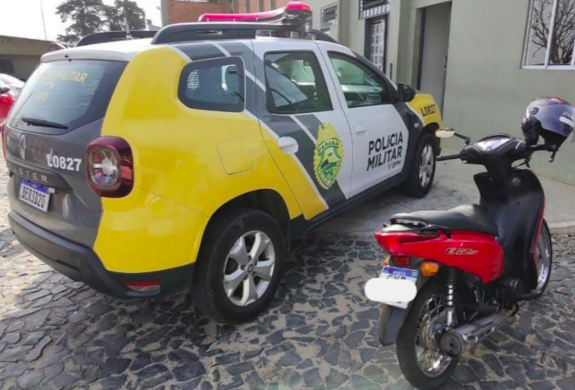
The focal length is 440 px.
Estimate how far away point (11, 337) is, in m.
2.859
